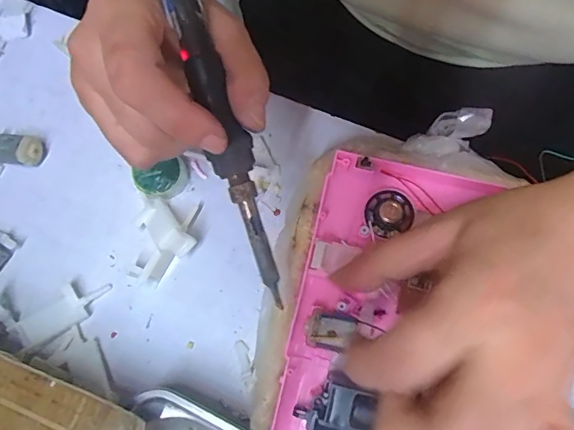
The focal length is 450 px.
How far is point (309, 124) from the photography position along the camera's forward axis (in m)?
0.315

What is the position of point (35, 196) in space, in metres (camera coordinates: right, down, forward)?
(-0.170, -0.013, 0.316)

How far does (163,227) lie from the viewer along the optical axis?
0.922ft

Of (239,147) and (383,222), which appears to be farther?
(383,222)

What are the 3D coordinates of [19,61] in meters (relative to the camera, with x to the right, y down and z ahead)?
(-0.197, -0.114, 0.345)

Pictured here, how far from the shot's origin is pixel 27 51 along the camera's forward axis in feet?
1.136

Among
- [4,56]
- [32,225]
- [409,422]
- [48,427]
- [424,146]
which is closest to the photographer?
[409,422]

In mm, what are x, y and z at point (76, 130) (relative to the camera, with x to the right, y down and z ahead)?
(-148, -60, 327)

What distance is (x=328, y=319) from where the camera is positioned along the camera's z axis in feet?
0.764

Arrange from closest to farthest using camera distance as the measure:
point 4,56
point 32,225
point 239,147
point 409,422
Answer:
point 409,422 < point 239,147 < point 32,225 < point 4,56

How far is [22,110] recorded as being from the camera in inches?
13.06

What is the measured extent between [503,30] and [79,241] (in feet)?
0.943

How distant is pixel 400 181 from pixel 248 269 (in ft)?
0.362

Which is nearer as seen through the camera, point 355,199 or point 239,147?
point 239,147

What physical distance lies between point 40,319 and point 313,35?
36.0cm

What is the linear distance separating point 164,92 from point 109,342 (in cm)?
18.1

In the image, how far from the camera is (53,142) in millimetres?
324

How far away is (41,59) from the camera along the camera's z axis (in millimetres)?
345

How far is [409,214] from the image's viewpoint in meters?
0.257

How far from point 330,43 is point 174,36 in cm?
30.0

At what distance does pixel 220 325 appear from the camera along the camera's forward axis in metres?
0.287

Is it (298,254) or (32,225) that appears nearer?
(298,254)

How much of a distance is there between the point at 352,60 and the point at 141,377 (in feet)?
1.185
